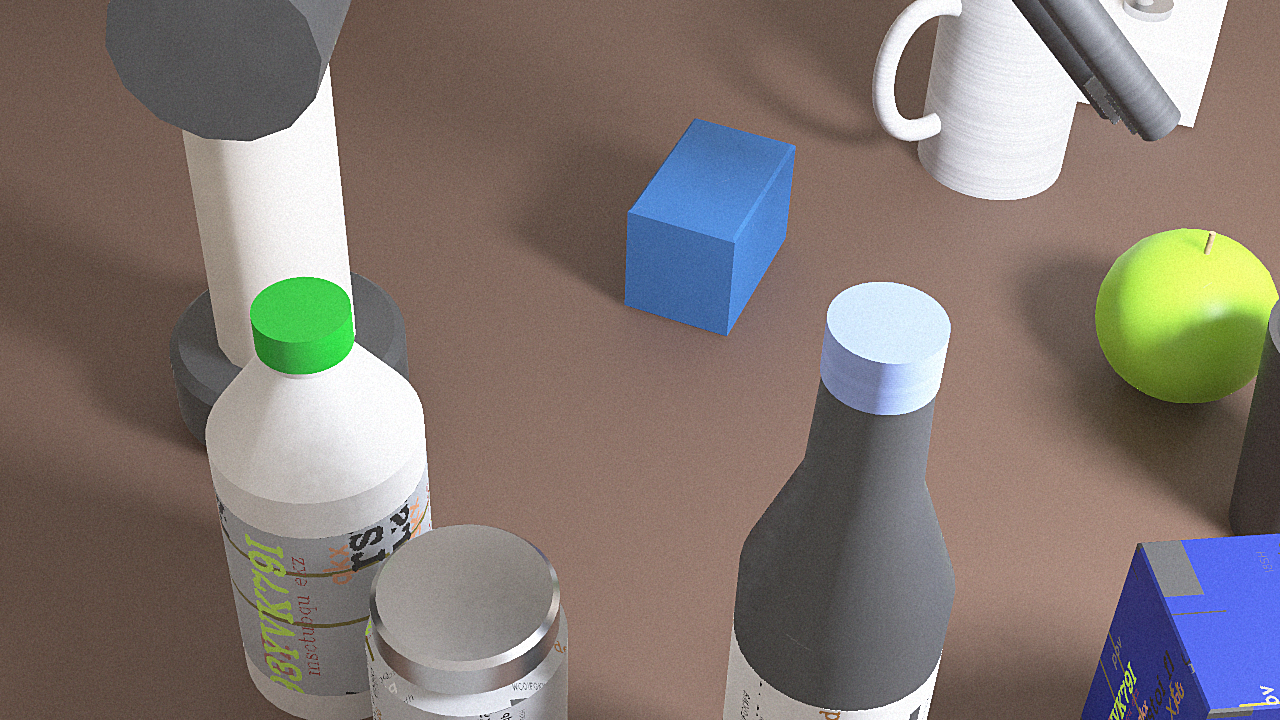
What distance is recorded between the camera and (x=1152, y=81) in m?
0.597

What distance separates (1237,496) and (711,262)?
0.747ft

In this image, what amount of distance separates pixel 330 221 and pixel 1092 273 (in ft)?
1.155

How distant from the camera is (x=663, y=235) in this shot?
0.757 m

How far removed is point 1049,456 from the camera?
0.734 metres

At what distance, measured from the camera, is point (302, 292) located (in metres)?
0.550

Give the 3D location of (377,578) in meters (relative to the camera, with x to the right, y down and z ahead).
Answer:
(-0.078, 0.065, 0.539)

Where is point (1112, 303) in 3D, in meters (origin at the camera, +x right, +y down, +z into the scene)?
(0.191, -0.023, 0.736)

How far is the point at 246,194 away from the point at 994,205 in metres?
0.372

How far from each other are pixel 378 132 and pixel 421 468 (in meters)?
0.338

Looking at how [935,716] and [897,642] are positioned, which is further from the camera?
[935,716]

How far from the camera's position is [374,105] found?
89.8 centimetres

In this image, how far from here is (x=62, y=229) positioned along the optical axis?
82.0cm

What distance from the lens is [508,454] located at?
0.725 m

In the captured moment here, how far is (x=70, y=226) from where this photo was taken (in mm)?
822

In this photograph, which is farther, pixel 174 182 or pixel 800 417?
pixel 174 182

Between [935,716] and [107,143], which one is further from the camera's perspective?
[107,143]
